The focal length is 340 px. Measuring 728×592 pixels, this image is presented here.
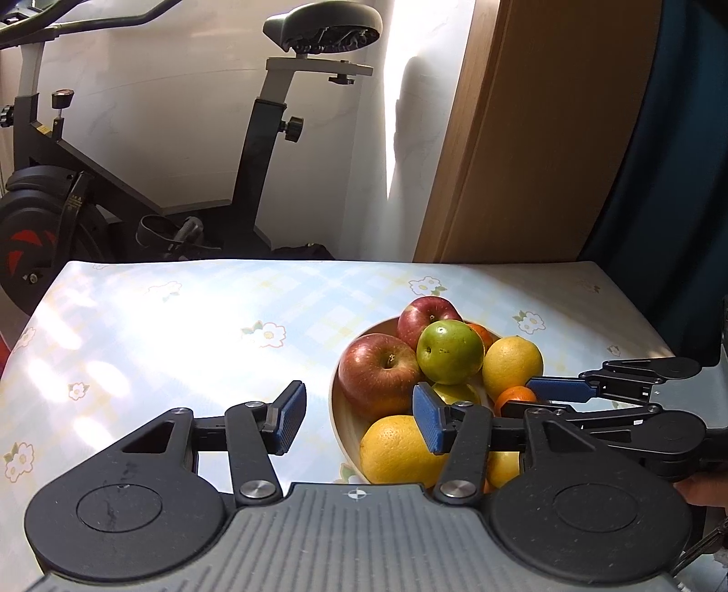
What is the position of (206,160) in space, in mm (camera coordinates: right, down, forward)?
(-432, -418, 836)

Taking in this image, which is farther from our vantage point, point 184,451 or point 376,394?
point 376,394

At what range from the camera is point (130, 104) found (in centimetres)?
65.0

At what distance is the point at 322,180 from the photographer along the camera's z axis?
0.974 metres

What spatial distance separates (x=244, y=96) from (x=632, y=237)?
961 millimetres

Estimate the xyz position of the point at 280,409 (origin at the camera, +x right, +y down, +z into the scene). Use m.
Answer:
(-0.026, 0.034, 0.109)

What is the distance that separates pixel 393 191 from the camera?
643 millimetres

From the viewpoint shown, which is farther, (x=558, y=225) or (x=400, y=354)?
(x=558, y=225)

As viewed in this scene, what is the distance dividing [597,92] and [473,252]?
0.322 m

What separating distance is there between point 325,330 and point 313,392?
7.3 centimetres

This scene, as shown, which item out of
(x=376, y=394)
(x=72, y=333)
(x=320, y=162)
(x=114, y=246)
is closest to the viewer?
(x=376, y=394)

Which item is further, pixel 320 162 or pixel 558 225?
pixel 320 162

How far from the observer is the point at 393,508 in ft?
0.183

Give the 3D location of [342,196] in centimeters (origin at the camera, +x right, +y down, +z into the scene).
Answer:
(-4.9, -34.9, 103.0)

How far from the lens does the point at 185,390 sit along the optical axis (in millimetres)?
259

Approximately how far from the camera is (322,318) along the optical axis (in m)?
0.344

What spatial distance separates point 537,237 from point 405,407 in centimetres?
40.8

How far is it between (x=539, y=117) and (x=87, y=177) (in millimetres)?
828

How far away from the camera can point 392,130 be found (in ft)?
2.022

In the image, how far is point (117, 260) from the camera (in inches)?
26.86

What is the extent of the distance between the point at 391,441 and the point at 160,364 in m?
0.217

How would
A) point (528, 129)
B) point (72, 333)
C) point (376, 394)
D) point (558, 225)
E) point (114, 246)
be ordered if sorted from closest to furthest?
1. point (376, 394)
2. point (72, 333)
3. point (528, 129)
4. point (558, 225)
5. point (114, 246)

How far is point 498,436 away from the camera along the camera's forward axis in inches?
3.62
